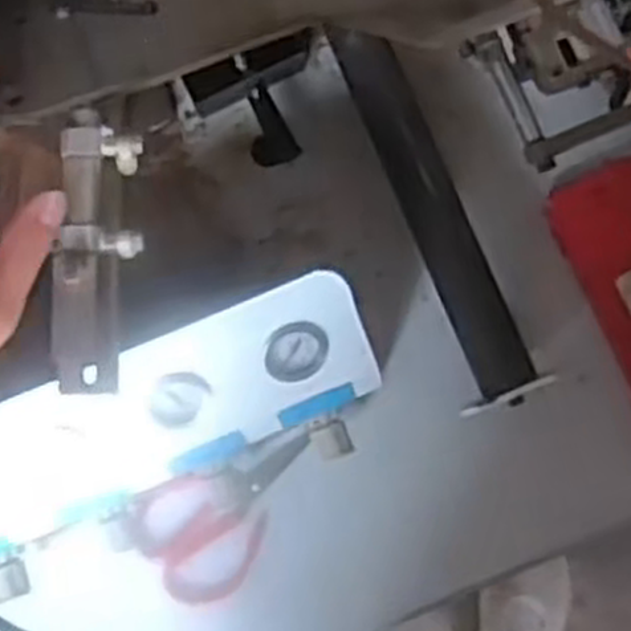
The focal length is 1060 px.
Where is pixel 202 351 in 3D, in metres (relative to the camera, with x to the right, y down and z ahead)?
(-0.081, 0.024, 0.763)

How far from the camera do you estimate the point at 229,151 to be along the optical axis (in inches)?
36.84

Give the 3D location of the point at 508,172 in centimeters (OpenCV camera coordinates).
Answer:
(16.9, -12.6, 91.8)

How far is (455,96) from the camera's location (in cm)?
90.0

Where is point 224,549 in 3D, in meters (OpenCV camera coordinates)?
(-0.075, 0.189, 0.909)

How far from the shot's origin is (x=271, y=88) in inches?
36.55

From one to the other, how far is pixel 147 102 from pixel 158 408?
311mm

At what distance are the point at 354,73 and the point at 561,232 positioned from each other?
0.235 metres

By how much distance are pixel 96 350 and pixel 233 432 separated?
7.35 inches

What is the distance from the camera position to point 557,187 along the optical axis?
3.021ft

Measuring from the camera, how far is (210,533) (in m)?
0.898

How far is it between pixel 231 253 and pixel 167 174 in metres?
0.104

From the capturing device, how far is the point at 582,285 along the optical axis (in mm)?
932

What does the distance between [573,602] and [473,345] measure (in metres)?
0.817

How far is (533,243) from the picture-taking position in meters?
0.930

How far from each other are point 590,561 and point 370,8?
111.1 centimetres

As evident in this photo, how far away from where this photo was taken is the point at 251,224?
2.979 feet

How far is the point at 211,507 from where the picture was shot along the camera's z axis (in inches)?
34.74
